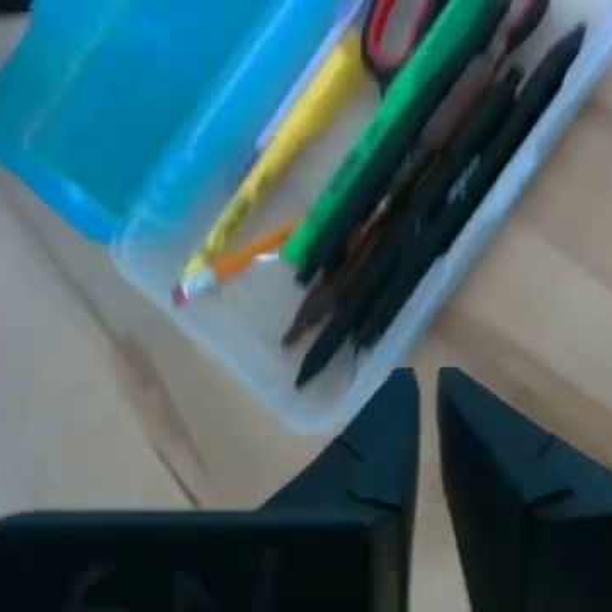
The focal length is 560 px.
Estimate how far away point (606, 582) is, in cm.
4.5
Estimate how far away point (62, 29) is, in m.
0.304
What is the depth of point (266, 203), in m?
0.255
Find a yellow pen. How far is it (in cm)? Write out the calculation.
Position in the image: (340, 75)
Endpoints: (209, 264), (359, 48)
Size in the image = sqrt((359 - 209)^2 + (264 - 48)^2) = 263 px
True size ≈ 11.8 cm
Distance = focal length * true size / size in the image = 560 * 11.8 / 263 = 25.1 cm
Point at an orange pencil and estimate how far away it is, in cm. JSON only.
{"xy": [215, 272], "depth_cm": 25.5}
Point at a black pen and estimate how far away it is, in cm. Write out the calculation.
Position in the image: (487, 119)
Endpoints: (296, 383), (519, 72)
Size in the image = sqrt((519 - 296)^2 + (383 - 72)^2) = 383 px
True size ≈ 14.1 cm
Distance = focal length * true size / size in the image = 560 * 14.1 / 383 = 20.6 cm
